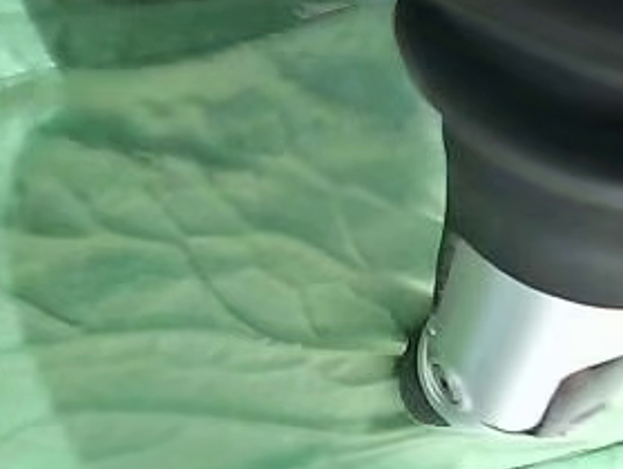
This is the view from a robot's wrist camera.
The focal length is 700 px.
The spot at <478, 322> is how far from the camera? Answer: 8.5 centimeters
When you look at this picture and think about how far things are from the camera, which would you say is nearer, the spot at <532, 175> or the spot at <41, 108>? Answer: the spot at <532, 175>
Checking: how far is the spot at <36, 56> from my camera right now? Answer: 10.4 centimeters
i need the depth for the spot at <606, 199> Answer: 6.5 centimeters
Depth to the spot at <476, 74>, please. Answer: 6.4 centimeters
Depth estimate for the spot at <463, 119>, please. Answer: 6.6 centimeters
